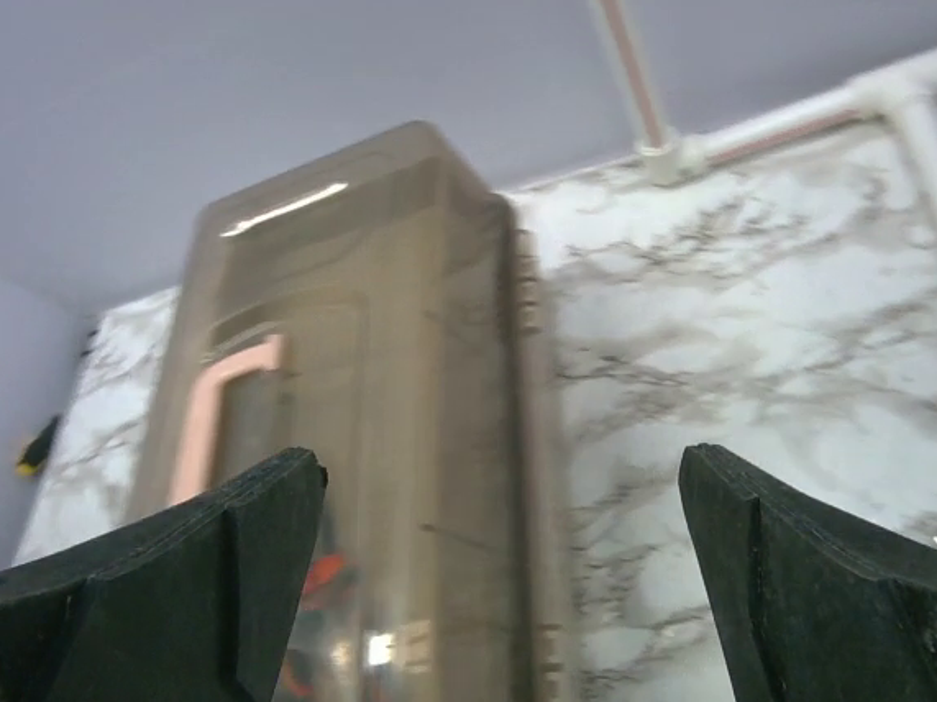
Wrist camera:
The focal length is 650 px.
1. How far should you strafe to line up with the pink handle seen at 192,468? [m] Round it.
left by 0.17m
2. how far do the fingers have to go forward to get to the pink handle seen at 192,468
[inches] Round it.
approximately 4in
